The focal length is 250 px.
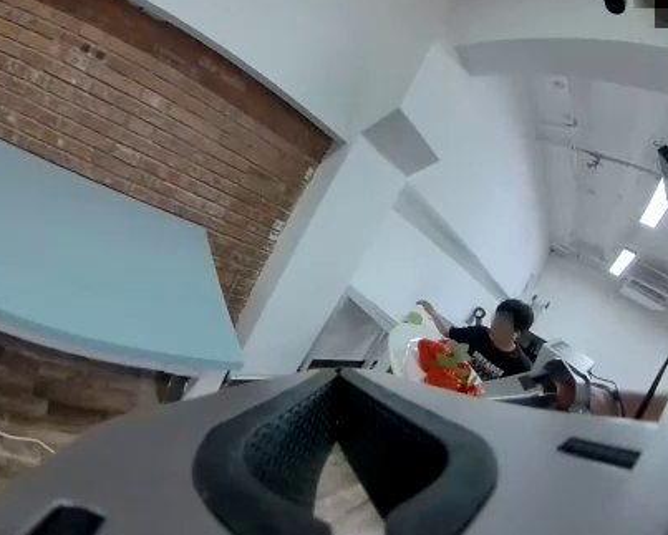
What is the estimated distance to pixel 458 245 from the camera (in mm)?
2003

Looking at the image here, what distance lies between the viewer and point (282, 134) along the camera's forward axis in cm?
102.3

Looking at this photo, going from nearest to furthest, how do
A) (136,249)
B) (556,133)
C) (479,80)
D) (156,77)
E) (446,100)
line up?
(136,249) < (156,77) < (446,100) < (479,80) < (556,133)

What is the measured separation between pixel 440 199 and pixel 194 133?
1539 mm

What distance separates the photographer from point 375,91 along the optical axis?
1008 mm

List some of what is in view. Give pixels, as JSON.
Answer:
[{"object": "plate", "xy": [405, 348]}]

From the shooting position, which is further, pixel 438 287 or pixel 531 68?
pixel 438 287

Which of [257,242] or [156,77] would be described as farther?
[257,242]

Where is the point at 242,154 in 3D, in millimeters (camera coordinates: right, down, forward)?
(-394, -482, 982)

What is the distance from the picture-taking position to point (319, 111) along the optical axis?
0.94 m

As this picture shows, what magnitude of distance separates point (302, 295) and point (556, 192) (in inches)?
151.76

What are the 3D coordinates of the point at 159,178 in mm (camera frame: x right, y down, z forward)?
(-702, -351, 855)

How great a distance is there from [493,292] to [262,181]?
3015 mm

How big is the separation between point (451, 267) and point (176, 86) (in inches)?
88.09

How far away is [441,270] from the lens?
2016 millimetres

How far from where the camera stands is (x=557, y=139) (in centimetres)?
195.2

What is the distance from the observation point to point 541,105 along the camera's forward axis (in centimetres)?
176.1

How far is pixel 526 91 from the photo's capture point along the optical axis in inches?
67.56
